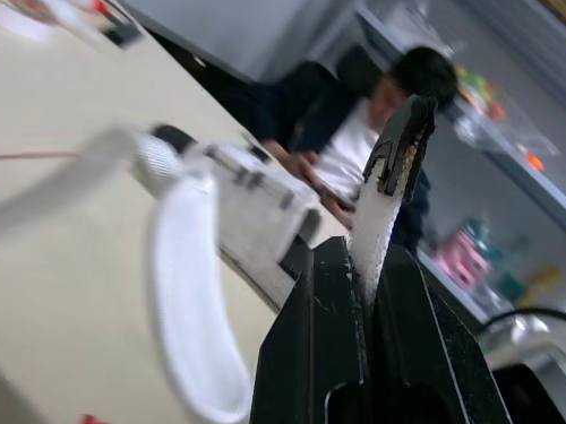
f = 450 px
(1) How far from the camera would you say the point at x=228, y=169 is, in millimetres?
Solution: 344 mm
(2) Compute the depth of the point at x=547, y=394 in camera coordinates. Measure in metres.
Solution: 0.148 m
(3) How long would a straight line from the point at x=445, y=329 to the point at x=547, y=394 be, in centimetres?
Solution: 11.6 cm
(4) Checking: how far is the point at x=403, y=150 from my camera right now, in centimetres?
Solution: 6.7 cm
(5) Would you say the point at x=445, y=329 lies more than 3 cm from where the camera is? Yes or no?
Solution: Yes
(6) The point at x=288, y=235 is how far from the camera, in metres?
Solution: 0.340 m
